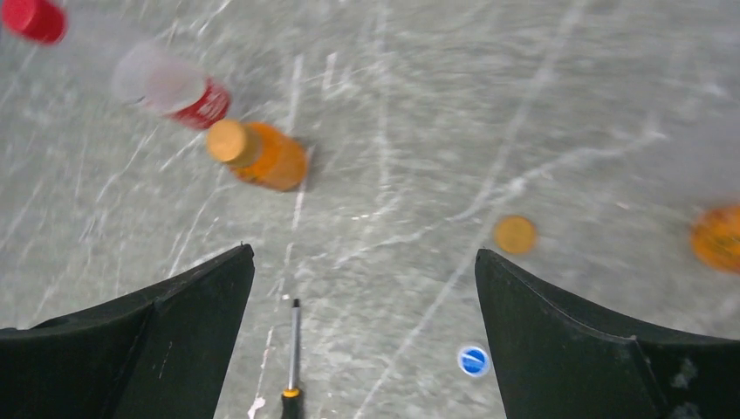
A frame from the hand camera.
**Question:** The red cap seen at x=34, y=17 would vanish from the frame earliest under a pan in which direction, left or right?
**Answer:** right

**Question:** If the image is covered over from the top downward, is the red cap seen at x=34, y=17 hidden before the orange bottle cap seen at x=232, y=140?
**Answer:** yes

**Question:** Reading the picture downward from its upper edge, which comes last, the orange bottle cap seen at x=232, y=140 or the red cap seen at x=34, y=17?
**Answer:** the orange bottle cap

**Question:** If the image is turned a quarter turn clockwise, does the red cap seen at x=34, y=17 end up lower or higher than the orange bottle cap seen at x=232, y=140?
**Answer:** higher

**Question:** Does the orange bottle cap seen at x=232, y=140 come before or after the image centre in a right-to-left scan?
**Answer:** after

